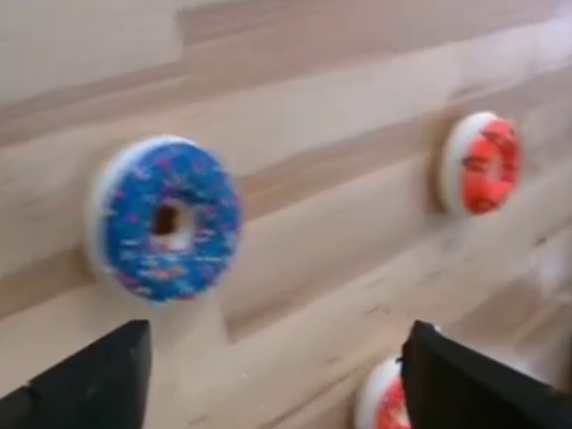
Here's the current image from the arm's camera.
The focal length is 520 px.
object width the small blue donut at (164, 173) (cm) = 4
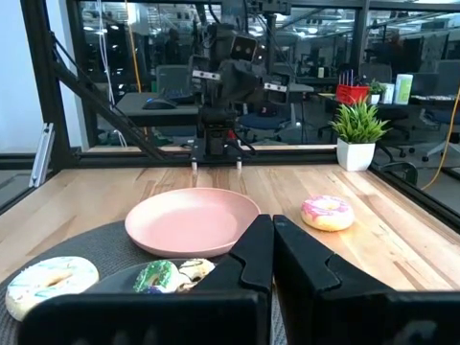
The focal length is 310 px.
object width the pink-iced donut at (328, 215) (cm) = 8
